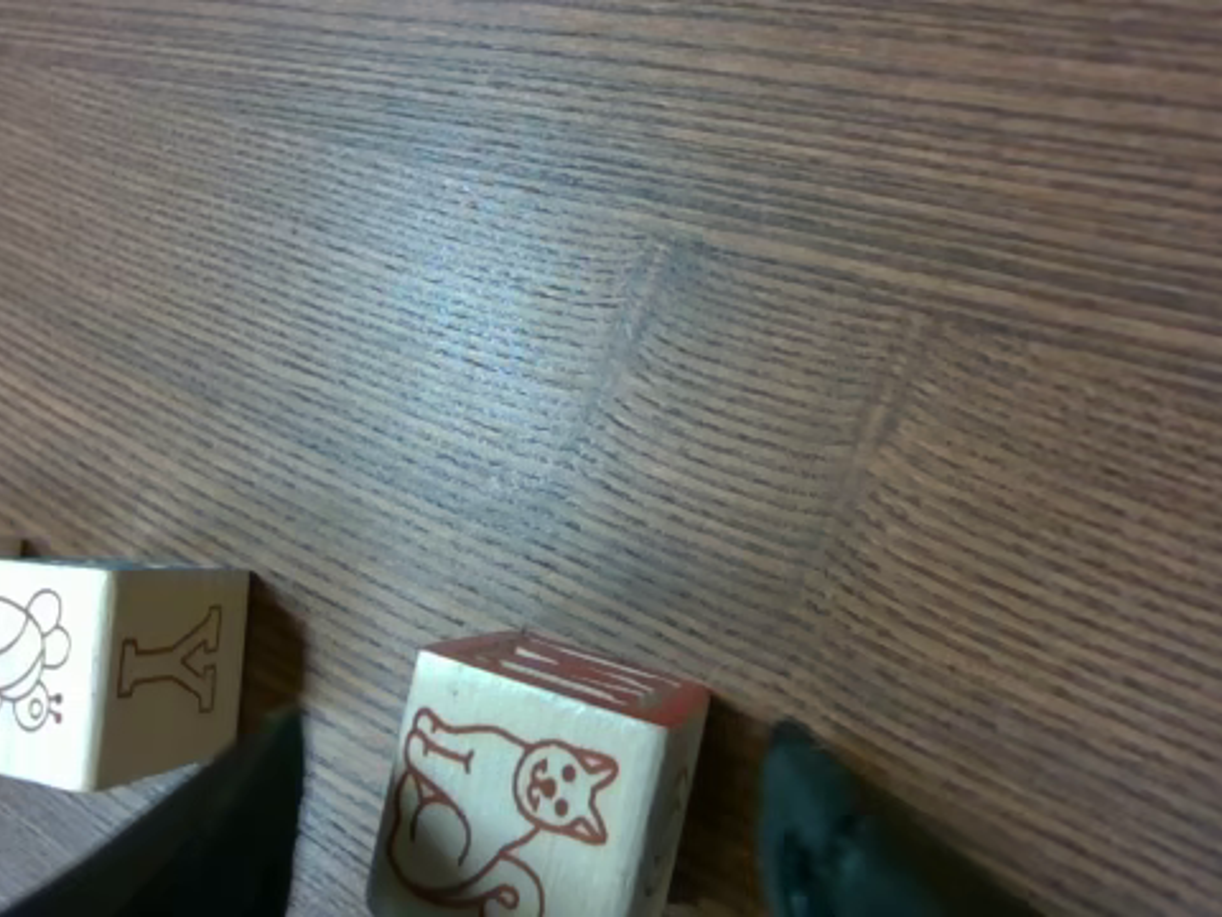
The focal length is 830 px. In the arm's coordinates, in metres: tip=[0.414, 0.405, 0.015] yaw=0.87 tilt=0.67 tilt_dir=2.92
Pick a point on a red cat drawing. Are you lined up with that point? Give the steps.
Red cat drawing: pixel (540, 780)
Spot straight below the gripper: (530, 759)
Offset right in the picture ≈ 0.004 m
Offset up in the picture ≈ 0.000 m
Picture right, in the arm's axes = (cos(yaw), sin(yaw)) = (cos(0.87), sin(0.87)) = (0.645, 0.764)
Picture up, in the arm's axes = (-sin(yaw), cos(yaw)) = (-0.764, 0.645)
Move = offset right × picture right + offset up × picture up = 0.004 × (0.645, 0.764) + 0.000 × (-0.764, 0.645) = (0.003, 0.003) m
New position = tip + move = (0.414, 0.405) + (0.003, 0.003) = (0.417, 0.408) m
Distance to move = √(0.003² + 0.003²) = 0.004 m
Lined up (within 0.02 m)? 0.004 < 0.02, so yes
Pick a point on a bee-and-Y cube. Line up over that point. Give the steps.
Bee-and-Y cube: pixel (95, 668)
Spot straight below the gripper: (530, 759)
Offset right in the picture ≈ -0.060 m
Offset up in the picture ≈ 0.008 m
Picture right, in the arm's axes = (cos(yaw), sin(yaw)) = (cos(0.87), sin(0.87)) = (0.645, 0.764)
Picture up, in the arm's axes = (-sin(yaw), cos(yaw)) = (-0.764, 0.645)
Move = offset right × picture right + offset up × picture up = -0.060 × (0.645, 0.764) + 0.008 × (-0.764, 0.645) = (-0.045, -0.041) m
New position = tip + move = (0.414, 0.405) + (-0.045, -0.041) = (0.369, 0.364) m
Distance to move = √((-0.045)² + (-0.041)²) = 0.061 m
Already lined up (within 0.02 m)? 0.061 ≥ 0.02, so no
